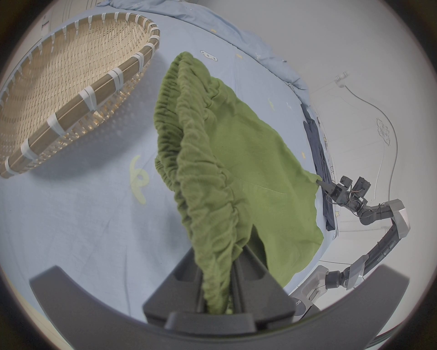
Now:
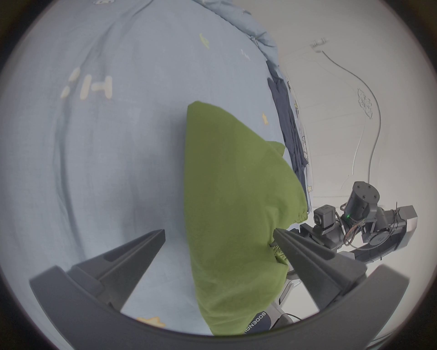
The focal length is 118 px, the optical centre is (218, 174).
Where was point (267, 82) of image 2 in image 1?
[303, 125]
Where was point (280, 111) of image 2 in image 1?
[313, 147]
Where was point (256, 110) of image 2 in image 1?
[299, 150]
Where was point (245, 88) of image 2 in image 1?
[292, 136]
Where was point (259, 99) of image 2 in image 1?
[300, 142]
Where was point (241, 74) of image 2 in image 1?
[290, 125]
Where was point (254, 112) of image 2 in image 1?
[298, 152]
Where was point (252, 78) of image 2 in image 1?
[295, 126]
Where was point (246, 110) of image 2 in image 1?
[294, 151]
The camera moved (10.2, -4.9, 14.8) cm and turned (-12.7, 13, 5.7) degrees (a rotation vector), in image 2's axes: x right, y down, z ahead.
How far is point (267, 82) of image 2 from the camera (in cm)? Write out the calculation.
In image 1: (303, 125)
Lens distortion: too large to triangulate
Depth ≈ 35.9 cm
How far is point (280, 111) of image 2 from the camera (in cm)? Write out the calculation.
In image 1: (313, 147)
Lens distortion: too large to triangulate
Depth ≈ 38.8 cm
